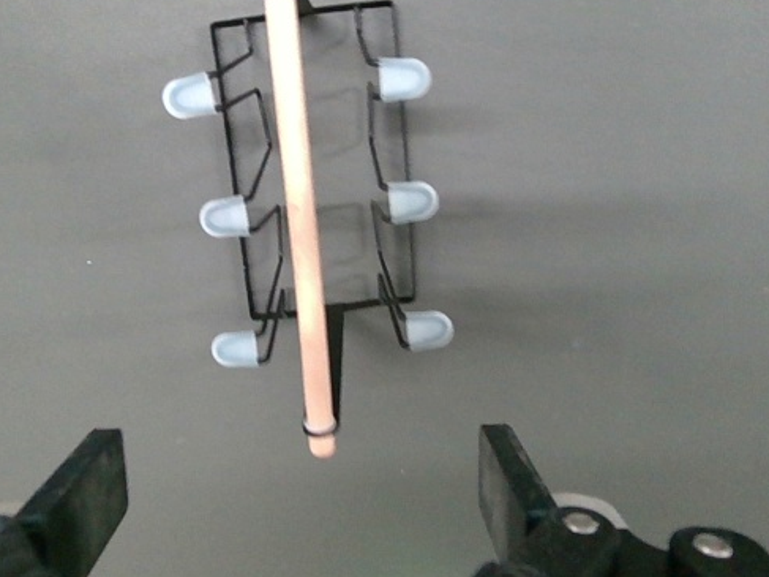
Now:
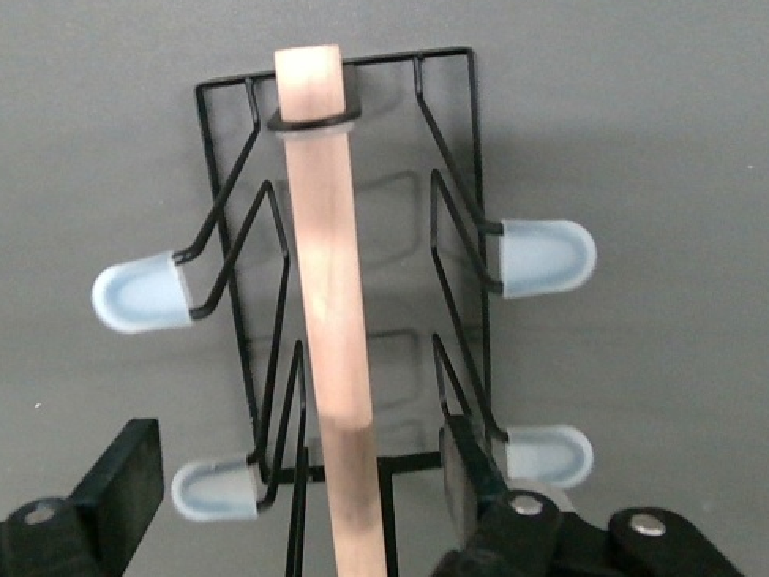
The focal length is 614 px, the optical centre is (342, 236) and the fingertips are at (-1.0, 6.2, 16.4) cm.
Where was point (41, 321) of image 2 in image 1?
[96, 197]
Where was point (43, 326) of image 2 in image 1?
[97, 200]
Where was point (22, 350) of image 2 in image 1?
[81, 218]
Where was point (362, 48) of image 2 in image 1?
[320, 1]
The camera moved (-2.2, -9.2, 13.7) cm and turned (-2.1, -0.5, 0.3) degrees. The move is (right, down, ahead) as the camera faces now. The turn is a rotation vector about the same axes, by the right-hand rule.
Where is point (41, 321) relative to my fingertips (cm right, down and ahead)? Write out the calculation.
Match in image 1: (96, 197)
Lens distortion: small
Without the rotation = (96, 197) rotated by (2.1, 0.5, -0.3) degrees = (101, 176)
Shift in y = 176 − 321 = -145 px
Pixels from centre = 176 − 236 = -60 px
Depth = (focal length × move down − pixels from centre × move ahead) / shift = (614 × (-9.2) − (-60) × 13.7) / (-145) = (-5648.8 − (-822)) / (-145) = -4826.8 / (-145) = 33.3 cm
Right of the camera ≈ -16.5 cm
Down from the camera ≈ 4.7 cm
Offset = (right, down, depth) − fingertips = (-16.5, 4.7, 33.3) − (-1.0, 6.2, 16.4) = (-15.5, -1.5, 16.9) cm
If I closed now, would that point be between the fingertips? no
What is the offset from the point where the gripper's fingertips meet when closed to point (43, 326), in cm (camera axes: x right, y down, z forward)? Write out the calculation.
Match in image 1: (97, 200)
Lens distortion: small
Without the rotation = (97, 200) rotated by (2.1, 0.5, -0.3) degrees = (102, 179)
Shift in y = 179 − 326 = -147 px
Pixels from centre = 179 − 236 = -57 px
Depth = (focal length × move down − pixels from centre × move ahead) / shift = (614 × (-9.2) − (-57) × 13.7) / (-147) = (-5648.8 − (-780.9)) / (-147) = -4867.9 / (-147) = 33.1 cm
Right of the camera ≈ -16.3 cm
Down from the camera ≈ 4.9 cm
Offset = (right, down, depth) − fingertips = (-16.3, 4.9, 33.1) − (-1.0, 6.2, 16.4) = (-15.3, -1.3, 16.7) cm
If I closed now, would that point be between the fingertips? no
